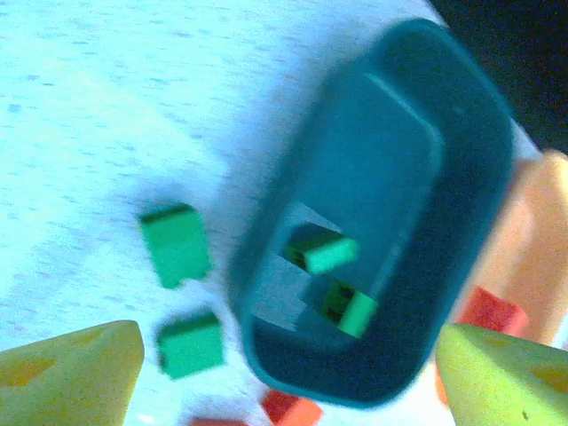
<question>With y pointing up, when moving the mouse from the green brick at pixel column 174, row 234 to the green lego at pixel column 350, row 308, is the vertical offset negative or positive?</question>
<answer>negative</answer>
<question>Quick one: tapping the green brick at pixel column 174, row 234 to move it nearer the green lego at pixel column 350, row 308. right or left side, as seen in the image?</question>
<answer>left</answer>
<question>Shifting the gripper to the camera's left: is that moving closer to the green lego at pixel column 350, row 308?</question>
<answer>no</answer>
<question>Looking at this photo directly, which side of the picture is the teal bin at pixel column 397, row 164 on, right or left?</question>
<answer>right</answer>
